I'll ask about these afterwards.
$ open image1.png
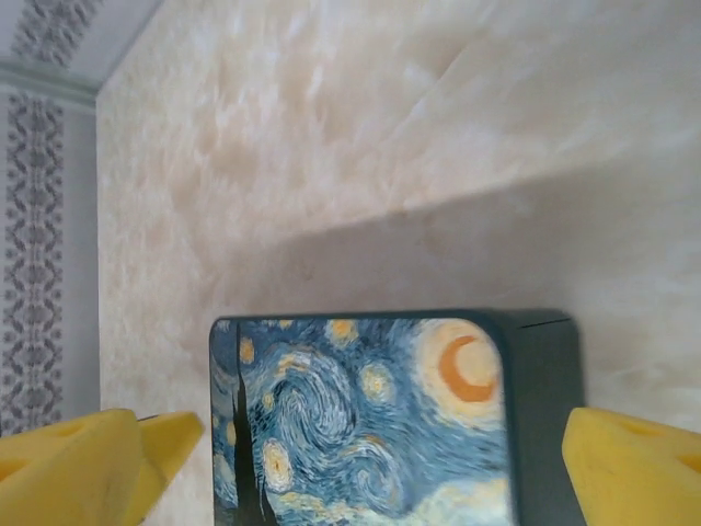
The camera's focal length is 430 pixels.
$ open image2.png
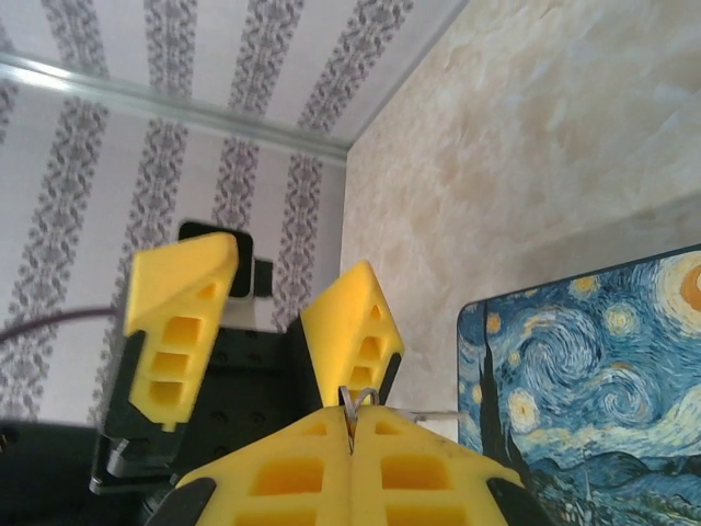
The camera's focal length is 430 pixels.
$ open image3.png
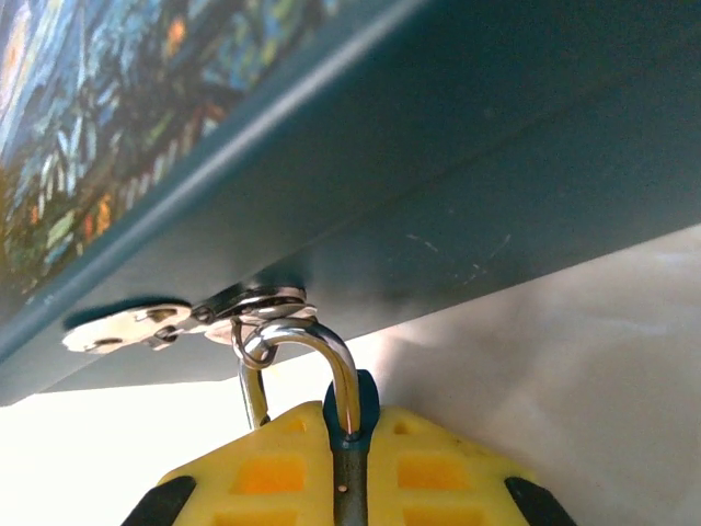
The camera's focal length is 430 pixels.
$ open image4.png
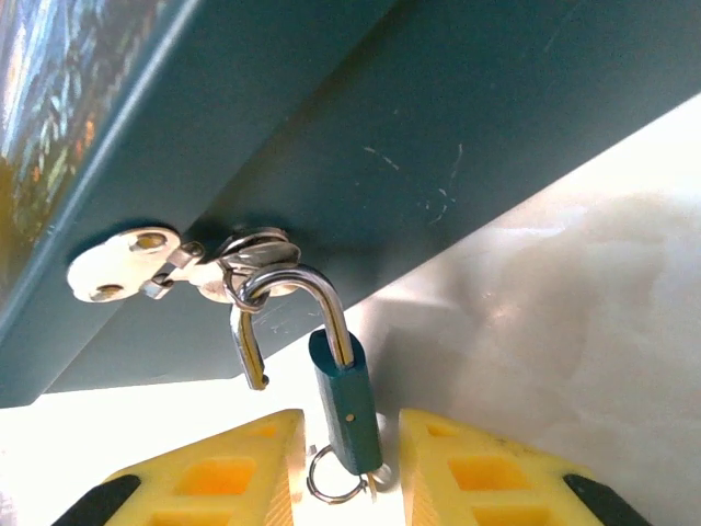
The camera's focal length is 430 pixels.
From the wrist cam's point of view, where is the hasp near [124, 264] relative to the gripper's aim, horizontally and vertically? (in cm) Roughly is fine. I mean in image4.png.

Approximately 4 cm to the left and 4 cm up.

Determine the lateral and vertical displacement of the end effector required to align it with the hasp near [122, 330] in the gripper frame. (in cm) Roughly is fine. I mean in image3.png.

Slide 4 cm to the left and 3 cm up.

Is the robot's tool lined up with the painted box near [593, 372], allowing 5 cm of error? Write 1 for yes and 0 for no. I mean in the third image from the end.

0

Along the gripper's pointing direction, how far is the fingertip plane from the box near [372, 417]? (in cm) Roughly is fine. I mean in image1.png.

The box near [372, 417]: 5 cm.

